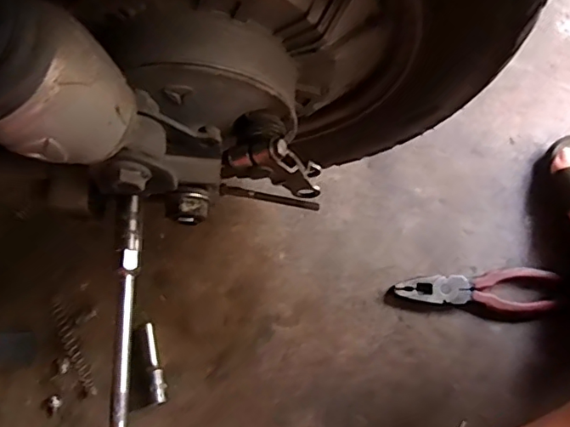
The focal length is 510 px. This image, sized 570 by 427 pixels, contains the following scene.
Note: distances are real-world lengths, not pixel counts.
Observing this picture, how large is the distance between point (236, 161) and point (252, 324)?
27.3cm

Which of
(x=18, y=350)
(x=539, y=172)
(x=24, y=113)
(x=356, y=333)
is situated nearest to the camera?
(x=24, y=113)

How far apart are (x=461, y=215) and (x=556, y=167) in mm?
112

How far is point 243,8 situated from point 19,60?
0.13m

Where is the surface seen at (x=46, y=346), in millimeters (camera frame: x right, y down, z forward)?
(-229, 128, 481)

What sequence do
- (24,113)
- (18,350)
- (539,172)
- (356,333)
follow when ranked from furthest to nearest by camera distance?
(539,172), (356,333), (18,350), (24,113)

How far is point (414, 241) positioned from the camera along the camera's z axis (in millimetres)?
551

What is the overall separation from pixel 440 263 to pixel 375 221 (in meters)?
0.08

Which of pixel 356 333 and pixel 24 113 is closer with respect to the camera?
pixel 24 113

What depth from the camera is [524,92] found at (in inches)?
24.57

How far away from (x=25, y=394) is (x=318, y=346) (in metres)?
0.28

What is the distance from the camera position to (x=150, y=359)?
19.10 inches

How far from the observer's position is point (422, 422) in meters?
0.50

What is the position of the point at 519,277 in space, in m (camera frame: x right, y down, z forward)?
(0.243, 0.067, 0.537)

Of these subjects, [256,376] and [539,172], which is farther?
[539,172]

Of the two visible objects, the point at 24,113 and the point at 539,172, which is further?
the point at 539,172

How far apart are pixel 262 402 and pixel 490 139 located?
0.39m

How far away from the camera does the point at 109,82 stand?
19.2cm

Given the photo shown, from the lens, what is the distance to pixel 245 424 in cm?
49.5

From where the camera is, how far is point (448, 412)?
49.7 cm

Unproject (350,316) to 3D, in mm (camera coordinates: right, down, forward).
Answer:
(67, 106, 524)

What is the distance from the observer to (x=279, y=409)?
0.49 metres

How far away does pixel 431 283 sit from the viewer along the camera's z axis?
0.53 meters
